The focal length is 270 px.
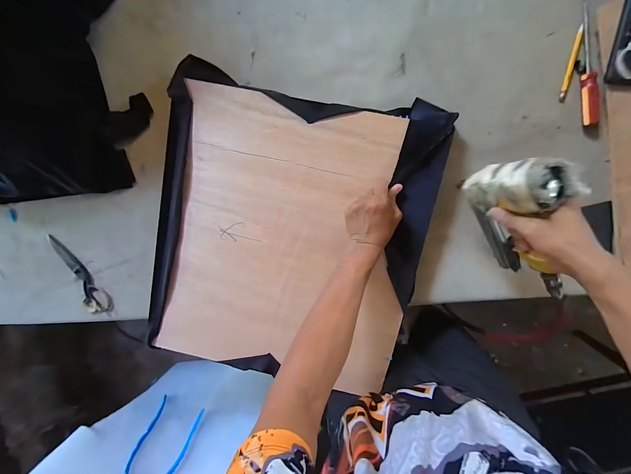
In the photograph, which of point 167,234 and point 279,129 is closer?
point 279,129

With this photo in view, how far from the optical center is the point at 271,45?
1.751ft

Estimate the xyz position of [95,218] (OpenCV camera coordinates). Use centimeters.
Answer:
(-51.8, -4.3, 63.6)

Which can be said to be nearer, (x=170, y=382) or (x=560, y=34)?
(x=560, y=34)

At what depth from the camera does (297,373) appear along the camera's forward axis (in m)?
0.342

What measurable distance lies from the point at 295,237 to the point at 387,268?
7.35 inches

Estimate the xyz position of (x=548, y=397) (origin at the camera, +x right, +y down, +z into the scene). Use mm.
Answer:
(811, 558, 944)

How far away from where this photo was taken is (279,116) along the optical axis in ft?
1.640

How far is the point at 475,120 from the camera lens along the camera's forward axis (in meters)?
0.514

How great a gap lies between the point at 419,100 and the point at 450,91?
0.057 m

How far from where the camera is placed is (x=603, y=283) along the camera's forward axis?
30.8cm

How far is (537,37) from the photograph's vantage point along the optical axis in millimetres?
477

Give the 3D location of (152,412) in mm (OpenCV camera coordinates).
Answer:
(-718, 774, 1194)

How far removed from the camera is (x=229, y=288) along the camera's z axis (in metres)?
0.564

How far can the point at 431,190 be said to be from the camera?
0.491 meters

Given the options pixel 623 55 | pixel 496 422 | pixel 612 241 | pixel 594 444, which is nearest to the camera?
pixel 496 422

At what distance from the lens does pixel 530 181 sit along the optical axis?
31.6cm

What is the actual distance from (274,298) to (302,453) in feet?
1.042

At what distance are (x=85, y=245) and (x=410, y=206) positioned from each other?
718 millimetres

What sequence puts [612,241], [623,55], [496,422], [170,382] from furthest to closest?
[170,382] > [612,241] > [623,55] > [496,422]

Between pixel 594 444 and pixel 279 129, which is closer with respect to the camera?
pixel 279 129

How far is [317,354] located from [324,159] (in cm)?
33.5

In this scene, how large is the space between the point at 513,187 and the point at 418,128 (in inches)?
8.09
